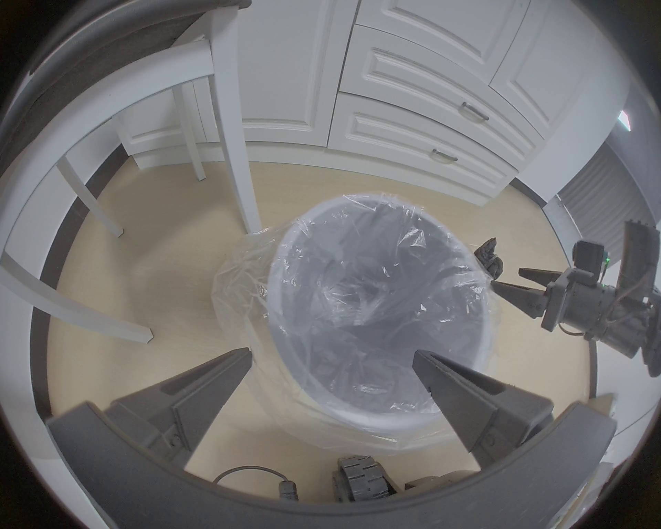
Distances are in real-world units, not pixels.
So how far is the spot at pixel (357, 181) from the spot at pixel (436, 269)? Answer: 48.0 cm
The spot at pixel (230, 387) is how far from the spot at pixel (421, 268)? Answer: 23.9 cm
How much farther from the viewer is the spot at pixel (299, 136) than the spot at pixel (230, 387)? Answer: 40.1 cm
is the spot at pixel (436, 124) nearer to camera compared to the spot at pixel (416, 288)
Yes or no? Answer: No
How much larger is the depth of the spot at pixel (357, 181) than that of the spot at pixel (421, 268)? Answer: 35.8 cm
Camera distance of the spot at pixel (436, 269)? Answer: 20.9 cm
